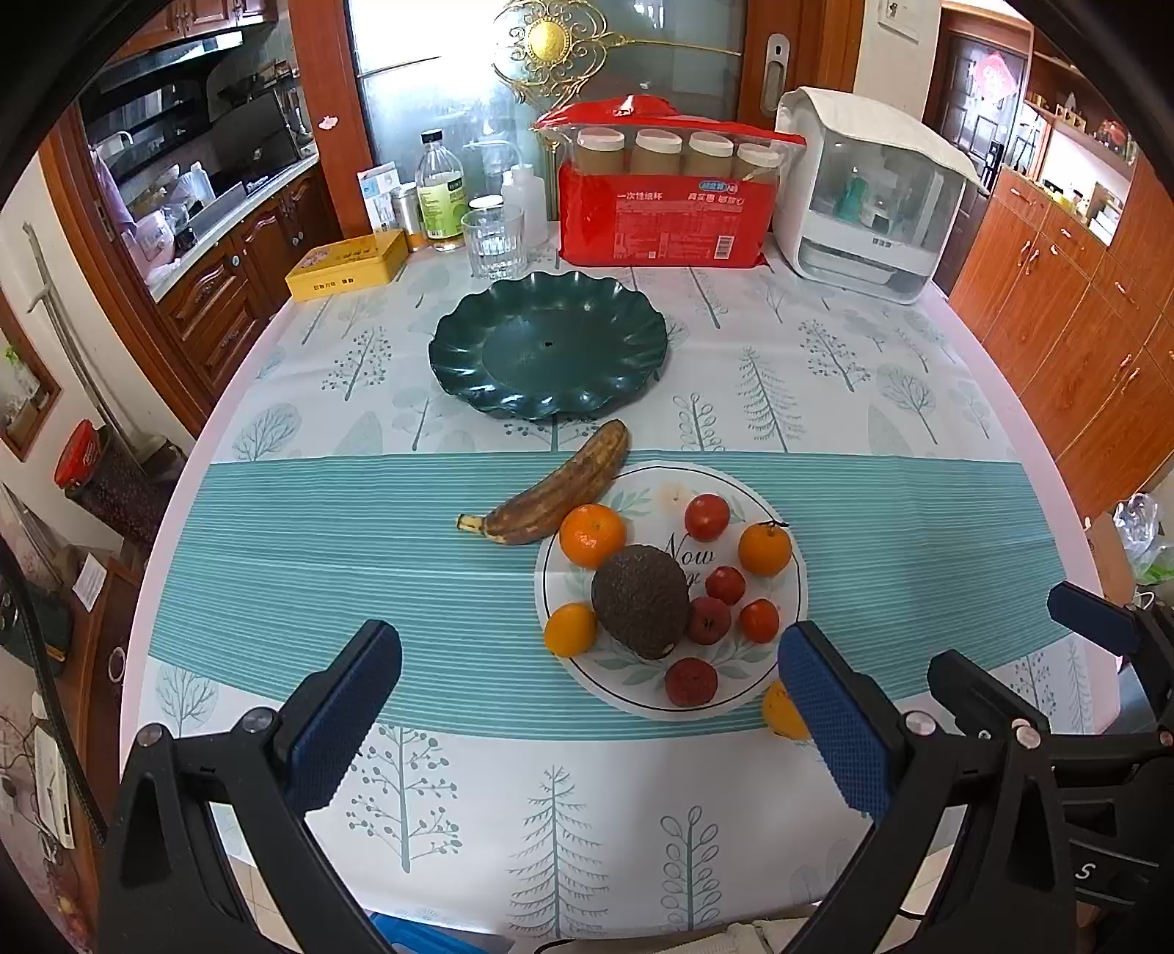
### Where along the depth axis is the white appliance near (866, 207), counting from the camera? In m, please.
Around 0.437 meters

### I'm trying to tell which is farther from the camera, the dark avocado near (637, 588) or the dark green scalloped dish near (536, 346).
The dark green scalloped dish

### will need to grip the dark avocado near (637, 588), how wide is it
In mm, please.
Around 65 millimeters

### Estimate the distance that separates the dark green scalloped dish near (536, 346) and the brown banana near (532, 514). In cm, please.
Around 21.8 centimeters

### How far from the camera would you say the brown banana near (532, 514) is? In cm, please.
Around 31.5 centimeters

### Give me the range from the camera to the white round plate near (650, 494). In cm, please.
Around 35.8 centimeters

